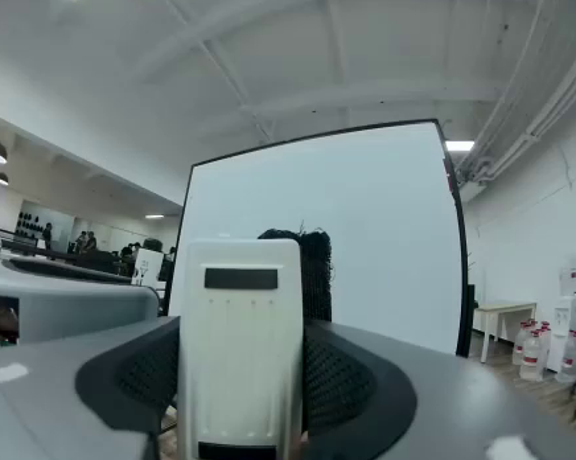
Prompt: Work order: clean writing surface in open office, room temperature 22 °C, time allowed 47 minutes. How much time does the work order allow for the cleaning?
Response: The work order allows 47 minutes for the cleaning.

Prompt: Estimate the distance from the camera to the whiteboard at pixel 340,243. (Unit: meters) A rough figure will do.
Response: 0.7 metres

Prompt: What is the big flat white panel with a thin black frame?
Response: A whiteboard

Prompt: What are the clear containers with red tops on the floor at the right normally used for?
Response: Holding water or other liquids

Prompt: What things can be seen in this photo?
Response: Whiteboard, cream object, gripper jaws, table, bottles, people, ceiling lights

